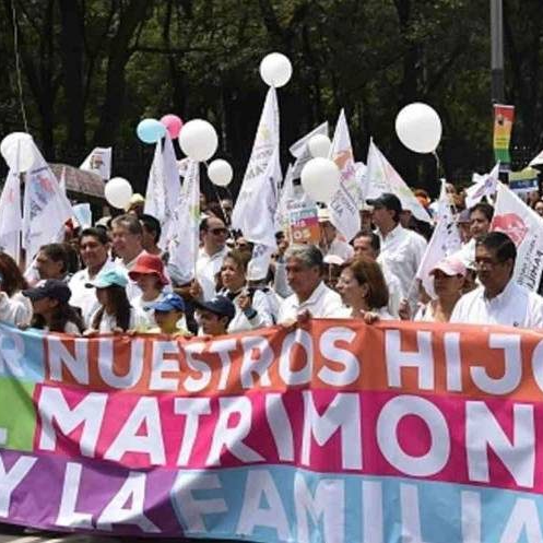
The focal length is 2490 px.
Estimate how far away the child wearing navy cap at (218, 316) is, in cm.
1421.0
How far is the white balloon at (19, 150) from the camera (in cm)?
2015.6
